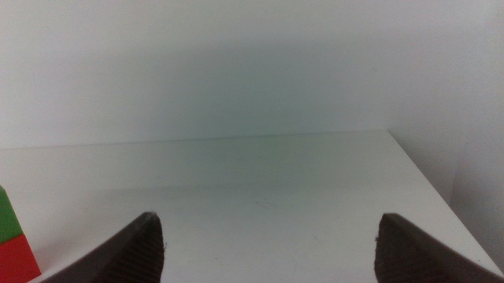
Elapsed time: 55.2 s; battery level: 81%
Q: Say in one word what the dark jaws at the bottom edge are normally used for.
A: gripping
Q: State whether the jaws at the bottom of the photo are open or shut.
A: open
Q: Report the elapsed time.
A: 55.2 s
Q: Find the distance between the red cube seen at (17, 258) and the camera. I need it in inches.
A: Roughly 13.9 inches
Q: Could you tell me the side and height adjustment to line the gripper up with the red cube seen at (17, 258)? I need it in inches.
A: Left: 9.3 inches, down: 6.2 inches
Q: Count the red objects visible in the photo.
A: one
